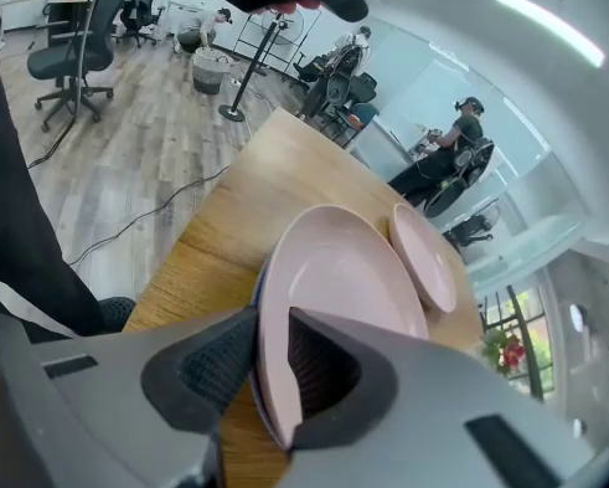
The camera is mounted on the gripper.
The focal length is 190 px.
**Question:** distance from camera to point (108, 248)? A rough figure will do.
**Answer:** 0.6 metres.

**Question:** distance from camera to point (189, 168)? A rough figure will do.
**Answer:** 1.0 metres.

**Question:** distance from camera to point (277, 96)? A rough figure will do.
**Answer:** 2.6 metres.

